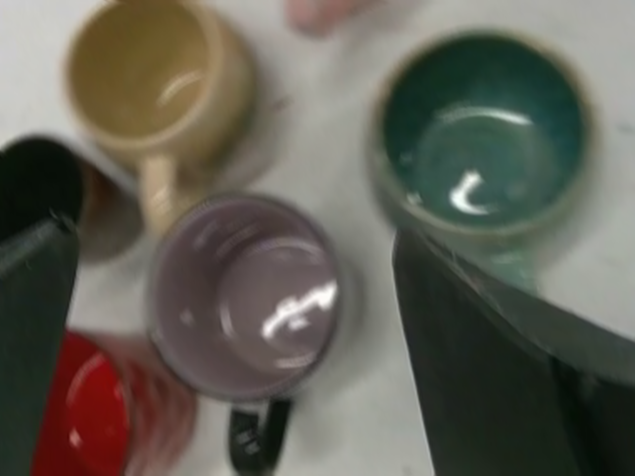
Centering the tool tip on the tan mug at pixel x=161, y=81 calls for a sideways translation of 5 cm to the left.
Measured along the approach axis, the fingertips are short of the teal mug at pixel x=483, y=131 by 14 cm.
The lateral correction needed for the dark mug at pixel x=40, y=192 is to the left.
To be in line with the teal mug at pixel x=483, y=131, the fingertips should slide 12 cm to the right.
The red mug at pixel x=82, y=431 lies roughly 27 cm from the fingertips.
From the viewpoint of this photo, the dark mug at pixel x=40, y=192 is 35 cm away.
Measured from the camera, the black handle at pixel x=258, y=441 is 28 cm away.
